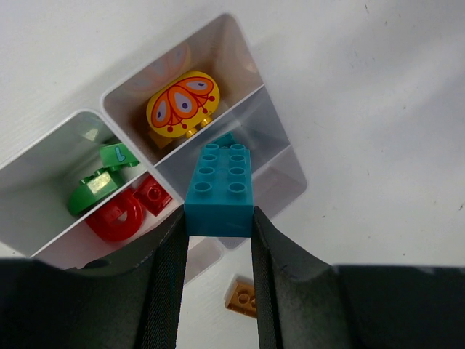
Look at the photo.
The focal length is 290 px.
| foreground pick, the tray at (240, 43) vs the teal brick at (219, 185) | the teal brick |
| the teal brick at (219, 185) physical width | 0.03 m |
